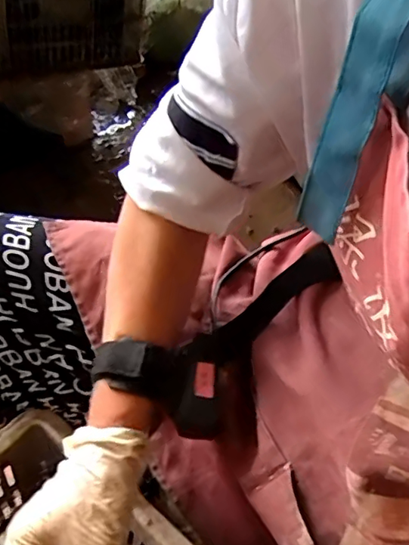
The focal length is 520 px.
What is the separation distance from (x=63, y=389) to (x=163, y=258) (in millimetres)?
171

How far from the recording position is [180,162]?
0.338 metres

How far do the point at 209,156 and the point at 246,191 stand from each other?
4.1 centimetres

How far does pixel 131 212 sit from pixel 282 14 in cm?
17.3

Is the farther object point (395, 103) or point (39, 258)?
point (39, 258)

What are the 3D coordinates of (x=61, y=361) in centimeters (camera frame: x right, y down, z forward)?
(-12.0, 7.4, 43.5)

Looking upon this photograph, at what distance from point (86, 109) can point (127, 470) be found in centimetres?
101.0

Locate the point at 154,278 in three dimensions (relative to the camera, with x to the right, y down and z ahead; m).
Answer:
(-0.035, 0.004, 0.358)

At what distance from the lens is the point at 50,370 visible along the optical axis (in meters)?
0.443

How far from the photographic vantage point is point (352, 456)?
307 mm

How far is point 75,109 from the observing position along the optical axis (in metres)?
1.138

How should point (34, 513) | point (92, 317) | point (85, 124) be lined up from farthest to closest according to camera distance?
point (85, 124) > point (92, 317) > point (34, 513)

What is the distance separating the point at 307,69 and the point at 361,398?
0.633ft

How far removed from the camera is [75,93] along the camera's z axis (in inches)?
43.19

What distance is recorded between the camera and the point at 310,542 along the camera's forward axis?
0.317 metres

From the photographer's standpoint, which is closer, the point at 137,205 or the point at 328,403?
the point at 328,403

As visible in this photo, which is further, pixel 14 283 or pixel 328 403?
pixel 14 283

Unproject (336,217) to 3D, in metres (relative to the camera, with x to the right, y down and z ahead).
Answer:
(0.064, -0.027, 0.256)

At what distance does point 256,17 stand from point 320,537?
0.299 meters

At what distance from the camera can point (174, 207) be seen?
35.2 centimetres

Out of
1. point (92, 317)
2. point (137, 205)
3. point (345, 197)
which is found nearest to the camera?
point (345, 197)

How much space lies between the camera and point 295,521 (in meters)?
0.326

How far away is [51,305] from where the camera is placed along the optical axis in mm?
437
